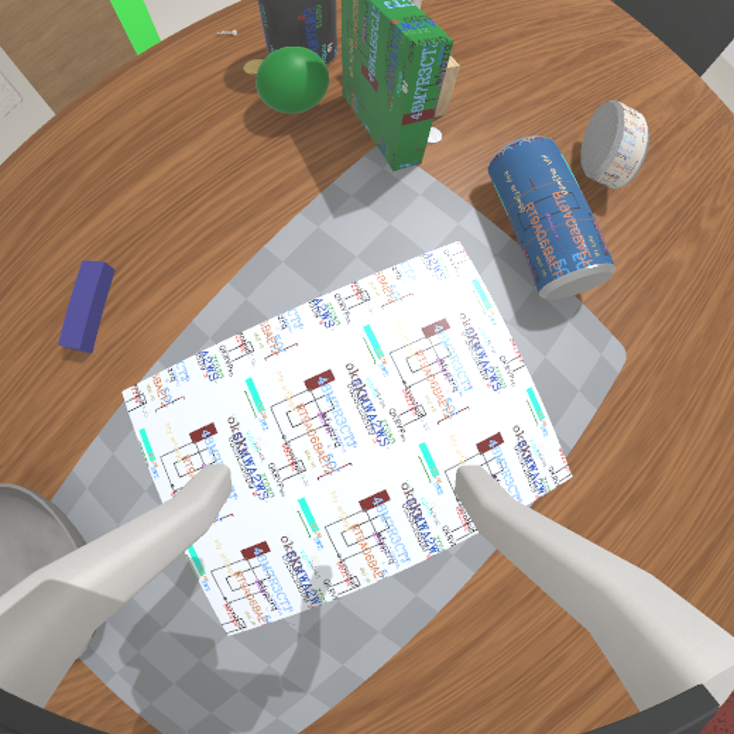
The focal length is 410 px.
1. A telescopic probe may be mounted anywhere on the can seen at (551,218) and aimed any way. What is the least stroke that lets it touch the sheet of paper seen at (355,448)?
around 3.5 cm
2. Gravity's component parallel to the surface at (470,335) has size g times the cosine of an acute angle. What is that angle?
around 90°
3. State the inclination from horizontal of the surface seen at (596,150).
around 90°
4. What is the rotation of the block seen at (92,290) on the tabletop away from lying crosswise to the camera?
around 81°
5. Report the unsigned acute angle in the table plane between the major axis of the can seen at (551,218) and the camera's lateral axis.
around 75°
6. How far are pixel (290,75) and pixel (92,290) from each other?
around 24.1 cm
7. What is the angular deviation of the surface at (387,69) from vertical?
around 0°
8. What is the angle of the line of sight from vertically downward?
around 10°
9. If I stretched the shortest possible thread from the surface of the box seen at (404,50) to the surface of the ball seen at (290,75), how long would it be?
around 1.3 cm
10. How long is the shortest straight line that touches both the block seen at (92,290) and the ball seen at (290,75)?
around 19.7 cm
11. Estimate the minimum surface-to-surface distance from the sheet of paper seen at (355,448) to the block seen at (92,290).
around 4.6 cm
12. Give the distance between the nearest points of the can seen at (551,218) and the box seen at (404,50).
around 5.3 cm
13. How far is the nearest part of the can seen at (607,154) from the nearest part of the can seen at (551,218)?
around 4.4 cm
